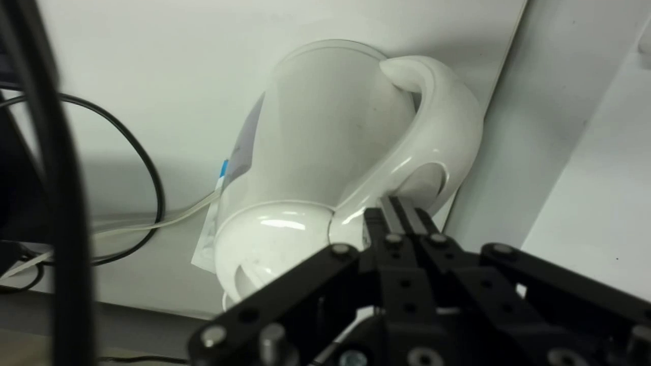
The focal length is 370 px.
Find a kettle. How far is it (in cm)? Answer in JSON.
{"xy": [339, 146], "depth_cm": 21.0}
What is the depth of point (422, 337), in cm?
7.9
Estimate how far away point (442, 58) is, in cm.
34.1
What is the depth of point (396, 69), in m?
0.269
